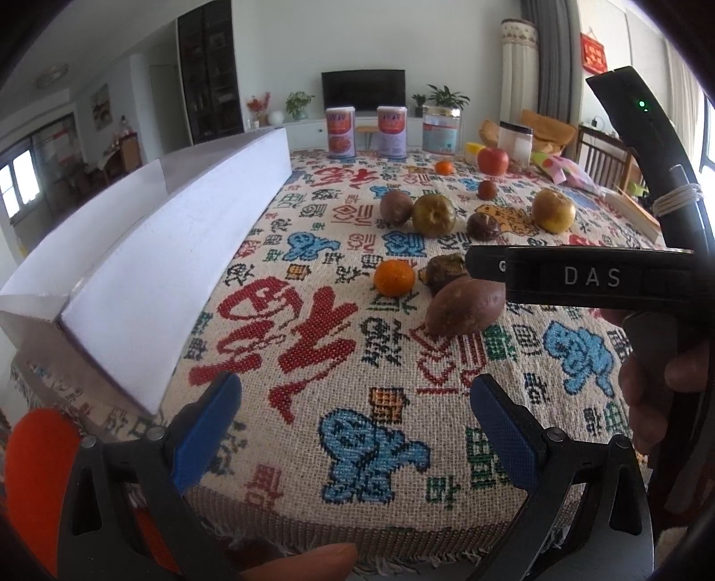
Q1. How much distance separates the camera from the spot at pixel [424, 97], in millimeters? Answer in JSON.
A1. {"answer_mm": 2273}

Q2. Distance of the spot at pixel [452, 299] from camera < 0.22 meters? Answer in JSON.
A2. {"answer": true}

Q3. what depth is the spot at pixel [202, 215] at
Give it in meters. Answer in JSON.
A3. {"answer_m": 0.215}

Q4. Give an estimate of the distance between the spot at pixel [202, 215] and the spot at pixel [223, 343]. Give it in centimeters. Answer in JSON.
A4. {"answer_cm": 11.7}

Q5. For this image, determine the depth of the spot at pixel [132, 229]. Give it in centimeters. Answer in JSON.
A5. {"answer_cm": 13.4}

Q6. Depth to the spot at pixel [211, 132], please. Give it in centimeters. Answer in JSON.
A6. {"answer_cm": 261.7}

